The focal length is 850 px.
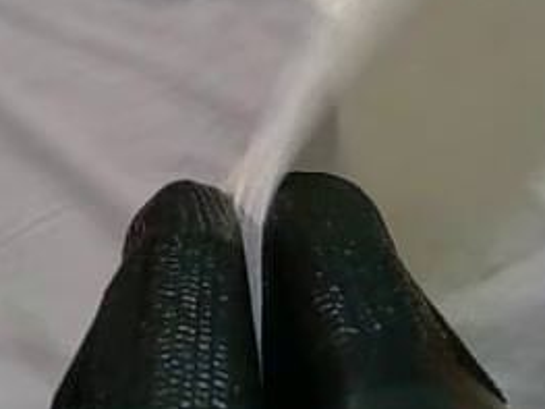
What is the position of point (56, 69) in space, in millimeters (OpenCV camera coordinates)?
(-161, -100, 611)

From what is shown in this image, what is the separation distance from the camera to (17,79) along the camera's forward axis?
60.8 cm

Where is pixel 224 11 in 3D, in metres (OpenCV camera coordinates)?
(-0.037, -0.148, 0.638)

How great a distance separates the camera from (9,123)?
575 millimetres

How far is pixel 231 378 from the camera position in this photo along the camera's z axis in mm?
63

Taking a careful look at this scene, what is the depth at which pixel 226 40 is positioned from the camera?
612 mm

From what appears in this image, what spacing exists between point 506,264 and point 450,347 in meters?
0.357

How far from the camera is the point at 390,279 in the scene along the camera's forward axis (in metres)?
0.073

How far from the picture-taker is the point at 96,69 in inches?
23.85

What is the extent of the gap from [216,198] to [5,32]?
2.048 ft

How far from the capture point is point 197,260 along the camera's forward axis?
0.074 m

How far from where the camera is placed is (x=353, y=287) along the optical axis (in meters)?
0.071

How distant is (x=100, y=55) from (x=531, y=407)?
1.287ft

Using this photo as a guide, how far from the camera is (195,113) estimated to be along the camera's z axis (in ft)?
1.828

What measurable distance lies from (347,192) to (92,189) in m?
0.447

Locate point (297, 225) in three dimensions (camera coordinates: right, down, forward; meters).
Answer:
(0.002, 0.002, 0.080)
